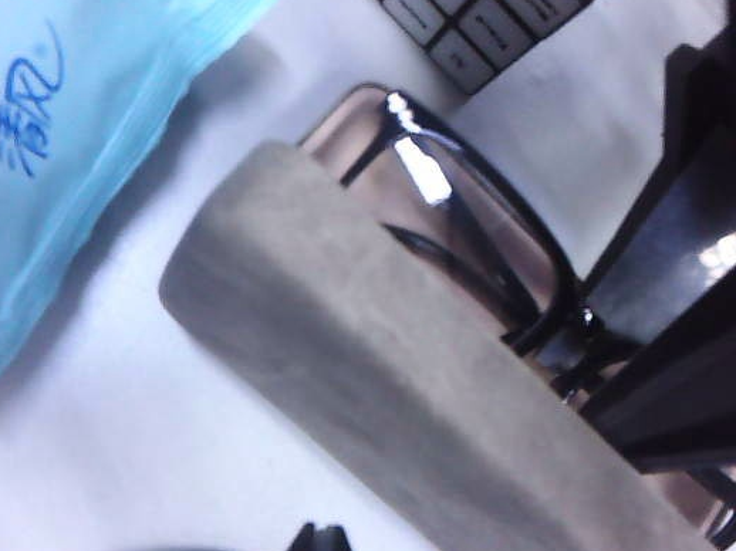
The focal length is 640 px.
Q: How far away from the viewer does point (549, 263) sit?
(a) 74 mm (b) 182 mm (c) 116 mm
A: (b)
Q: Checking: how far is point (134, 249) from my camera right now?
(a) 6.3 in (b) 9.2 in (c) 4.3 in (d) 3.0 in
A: (a)
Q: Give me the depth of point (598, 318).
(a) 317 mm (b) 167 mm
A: (b)
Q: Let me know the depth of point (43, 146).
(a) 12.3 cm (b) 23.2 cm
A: (a)
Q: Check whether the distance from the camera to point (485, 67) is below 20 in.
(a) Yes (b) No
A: (a)
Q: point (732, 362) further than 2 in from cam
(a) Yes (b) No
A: (a)
